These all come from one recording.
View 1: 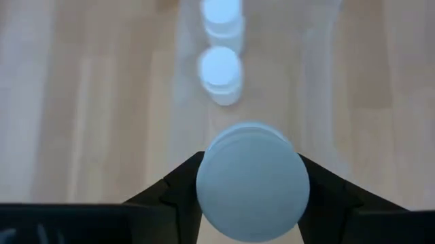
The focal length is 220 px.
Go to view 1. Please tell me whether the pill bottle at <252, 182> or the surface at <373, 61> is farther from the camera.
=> surface at <373, 61>
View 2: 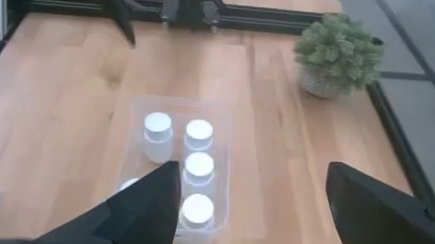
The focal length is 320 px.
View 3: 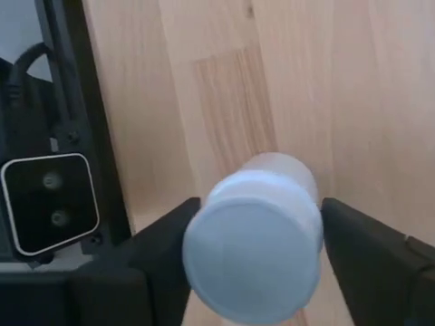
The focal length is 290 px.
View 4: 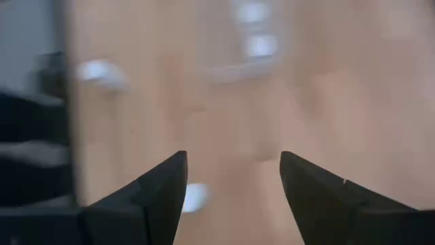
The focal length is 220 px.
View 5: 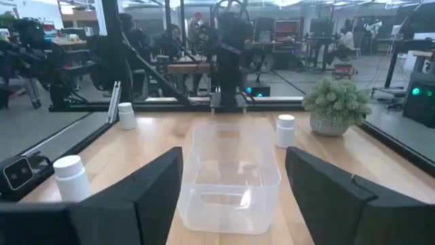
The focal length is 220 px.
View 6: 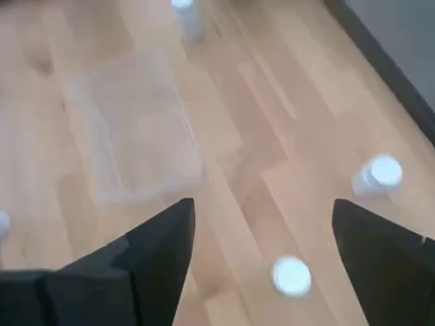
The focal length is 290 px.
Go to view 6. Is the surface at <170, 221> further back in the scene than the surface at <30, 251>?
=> no
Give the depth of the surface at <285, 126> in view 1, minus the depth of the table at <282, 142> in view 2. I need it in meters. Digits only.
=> -0.293
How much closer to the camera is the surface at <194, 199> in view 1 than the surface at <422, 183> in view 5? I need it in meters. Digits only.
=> 0.307
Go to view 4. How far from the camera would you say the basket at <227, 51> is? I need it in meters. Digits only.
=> 0.430
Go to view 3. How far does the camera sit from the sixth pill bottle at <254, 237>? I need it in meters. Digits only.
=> 0.077
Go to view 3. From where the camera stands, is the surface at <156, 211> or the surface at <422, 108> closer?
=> surface at <422, 108>
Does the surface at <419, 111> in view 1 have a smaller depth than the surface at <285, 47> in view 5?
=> yes
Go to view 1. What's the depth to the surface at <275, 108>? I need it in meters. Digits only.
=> 0.253
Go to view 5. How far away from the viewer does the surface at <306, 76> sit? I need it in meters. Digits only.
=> 5.030
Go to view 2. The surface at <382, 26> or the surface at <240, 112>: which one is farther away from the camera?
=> surface at <382, 26>
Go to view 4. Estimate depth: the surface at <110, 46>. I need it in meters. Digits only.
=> 0.471
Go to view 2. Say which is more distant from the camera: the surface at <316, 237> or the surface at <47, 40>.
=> surface at <47, 40>
